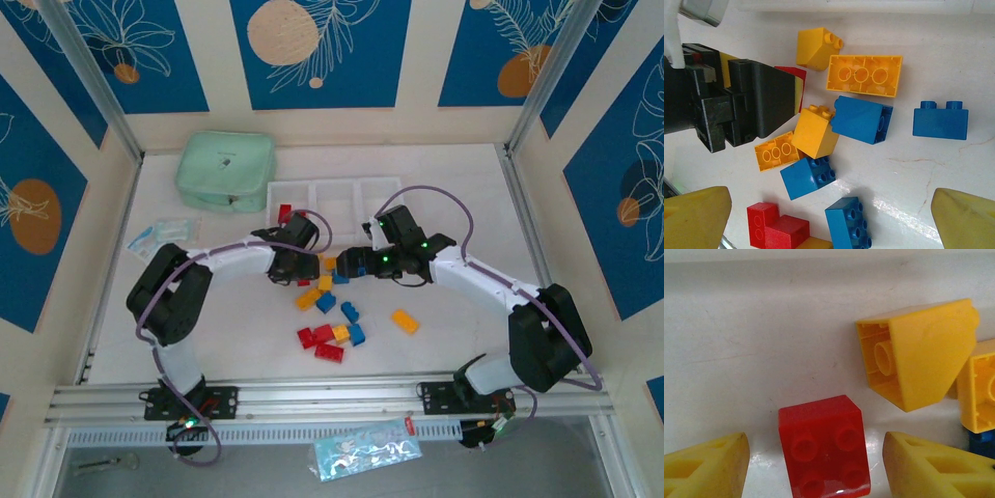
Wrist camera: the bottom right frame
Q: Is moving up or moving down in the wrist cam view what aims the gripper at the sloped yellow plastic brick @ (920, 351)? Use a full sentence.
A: For pointing at the sloped yellow plastic brick @ (920, 351), the required shift in the wrist image is up.
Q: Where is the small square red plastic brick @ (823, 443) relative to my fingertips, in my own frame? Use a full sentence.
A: Relative to the jaws and in their own frame, the small square red plastic brick @ (823, 443) is 0.3 cm to the right, 0.8 cm up and 0.8 cm back.
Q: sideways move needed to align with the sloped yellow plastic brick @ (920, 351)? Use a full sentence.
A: Seen from the wrist camera, the sloped yellow plastic brick @ (920, 351) is offset from the fingertips by 3.3 cm to the right.
